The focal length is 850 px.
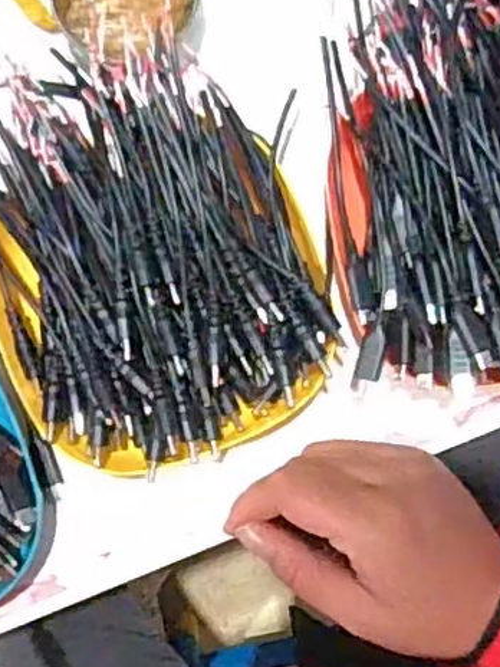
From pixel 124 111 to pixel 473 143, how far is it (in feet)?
0.466

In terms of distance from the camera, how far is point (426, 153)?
0.337 meters

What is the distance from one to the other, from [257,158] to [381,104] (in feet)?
0.182

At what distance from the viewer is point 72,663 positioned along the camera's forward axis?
48.0 cm

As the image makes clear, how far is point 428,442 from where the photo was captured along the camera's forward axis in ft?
1.213

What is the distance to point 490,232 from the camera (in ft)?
1.069

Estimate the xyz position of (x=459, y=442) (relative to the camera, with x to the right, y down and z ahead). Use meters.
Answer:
(0.095, 0.049, 0.372)

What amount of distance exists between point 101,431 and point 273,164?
0.133 m

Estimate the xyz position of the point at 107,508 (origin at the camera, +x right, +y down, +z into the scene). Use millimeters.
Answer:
(-65, 80, 386)

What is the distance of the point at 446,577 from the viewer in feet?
1.040

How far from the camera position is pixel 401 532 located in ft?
1.012

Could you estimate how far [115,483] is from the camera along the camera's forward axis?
385mm

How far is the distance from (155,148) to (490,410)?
0.184 metres

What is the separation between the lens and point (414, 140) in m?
0.340

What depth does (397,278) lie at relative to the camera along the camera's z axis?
0.345 m

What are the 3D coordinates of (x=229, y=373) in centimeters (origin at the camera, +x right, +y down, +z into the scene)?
(-0.8, 1.8, 35.9)

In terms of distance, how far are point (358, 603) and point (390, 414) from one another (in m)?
0.088
